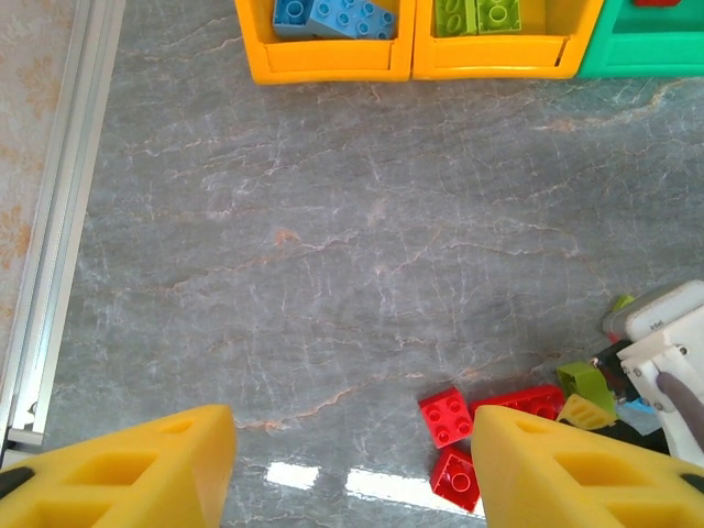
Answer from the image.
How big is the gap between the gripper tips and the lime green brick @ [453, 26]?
approximately 330 millimetres
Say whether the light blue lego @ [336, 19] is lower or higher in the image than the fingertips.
higher
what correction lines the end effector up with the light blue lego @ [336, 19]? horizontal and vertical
14 millimetres to the left, then 97 millimetres up
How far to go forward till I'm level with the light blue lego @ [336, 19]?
approximately 298 millimetres
